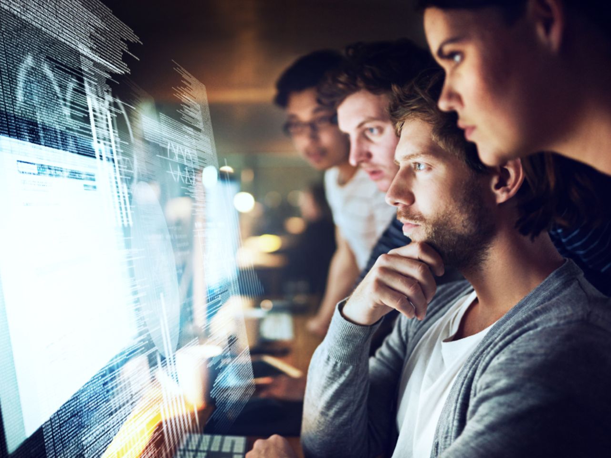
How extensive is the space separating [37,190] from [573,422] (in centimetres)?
90

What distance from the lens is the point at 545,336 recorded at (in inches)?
26.6

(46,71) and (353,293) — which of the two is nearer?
(46,71)

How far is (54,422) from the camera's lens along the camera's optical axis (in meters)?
0.71

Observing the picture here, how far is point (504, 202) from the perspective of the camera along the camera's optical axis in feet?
2.59

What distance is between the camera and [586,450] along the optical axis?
0.65 meters

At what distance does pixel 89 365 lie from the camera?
0.74 m

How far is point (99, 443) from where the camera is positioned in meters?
0.78

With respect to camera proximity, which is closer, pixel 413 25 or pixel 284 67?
pixel 413 25

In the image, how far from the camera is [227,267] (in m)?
1.06

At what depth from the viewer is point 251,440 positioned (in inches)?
39.9

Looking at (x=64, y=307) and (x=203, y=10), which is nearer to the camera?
(x=64, y=307)

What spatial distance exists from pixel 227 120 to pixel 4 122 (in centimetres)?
48

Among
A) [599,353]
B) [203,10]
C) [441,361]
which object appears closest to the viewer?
[599,353]

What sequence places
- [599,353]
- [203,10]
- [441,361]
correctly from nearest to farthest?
[599,353]
[441,361]
[203,10]

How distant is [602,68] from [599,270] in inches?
15.8

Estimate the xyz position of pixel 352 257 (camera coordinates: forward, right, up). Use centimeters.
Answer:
(114, 13, -8)

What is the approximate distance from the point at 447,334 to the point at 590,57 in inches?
21.8

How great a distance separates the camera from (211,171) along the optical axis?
103 cm

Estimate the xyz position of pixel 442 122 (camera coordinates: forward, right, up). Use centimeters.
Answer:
(79, 25, 20)

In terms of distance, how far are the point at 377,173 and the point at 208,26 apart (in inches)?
21.1

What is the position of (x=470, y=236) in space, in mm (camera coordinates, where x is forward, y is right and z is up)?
(808, 313, -15)

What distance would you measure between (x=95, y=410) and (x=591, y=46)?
1047 millimetres
